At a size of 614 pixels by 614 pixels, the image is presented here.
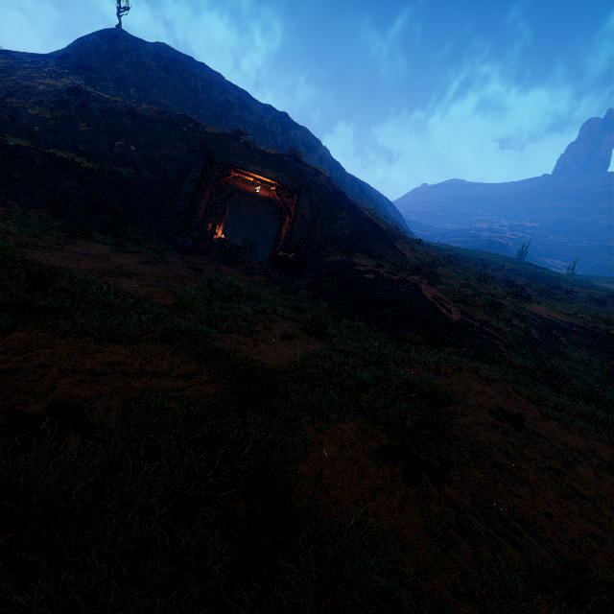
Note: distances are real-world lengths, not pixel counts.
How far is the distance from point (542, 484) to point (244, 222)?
3183 cm

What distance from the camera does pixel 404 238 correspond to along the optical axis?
2242 centimetres

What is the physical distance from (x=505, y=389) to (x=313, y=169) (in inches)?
741

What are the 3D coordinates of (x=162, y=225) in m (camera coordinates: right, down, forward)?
(-7.37, -4.14, 15.66)

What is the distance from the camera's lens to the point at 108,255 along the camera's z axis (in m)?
8.72

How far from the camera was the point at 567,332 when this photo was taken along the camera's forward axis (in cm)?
1314

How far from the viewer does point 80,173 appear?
12.4m

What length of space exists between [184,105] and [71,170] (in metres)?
29.7

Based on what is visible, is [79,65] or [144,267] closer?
[144,267]

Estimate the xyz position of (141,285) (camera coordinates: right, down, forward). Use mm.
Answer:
(-3548, -463, 6582)

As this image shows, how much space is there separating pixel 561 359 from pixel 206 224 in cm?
1786

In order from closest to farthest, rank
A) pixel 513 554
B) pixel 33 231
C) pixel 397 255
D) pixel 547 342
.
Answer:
pixel 513 554
pixel 33 231
pixel 547 342
pixel 397 255

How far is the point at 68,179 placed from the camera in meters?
11.8

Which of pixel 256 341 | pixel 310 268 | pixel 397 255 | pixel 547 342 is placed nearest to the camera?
pixel 256 341

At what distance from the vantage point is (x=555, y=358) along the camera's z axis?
1047 cm

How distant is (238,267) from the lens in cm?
1484

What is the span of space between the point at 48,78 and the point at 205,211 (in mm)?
22719

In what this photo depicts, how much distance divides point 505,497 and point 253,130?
4878cm

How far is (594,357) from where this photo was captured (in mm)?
11883

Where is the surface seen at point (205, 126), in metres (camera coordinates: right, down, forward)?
(-7.12, -12.73, 21.61)

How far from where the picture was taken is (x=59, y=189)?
1123cm

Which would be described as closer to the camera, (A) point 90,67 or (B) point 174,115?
(B) point 174,115

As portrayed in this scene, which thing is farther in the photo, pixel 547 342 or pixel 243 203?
pixel 243 203
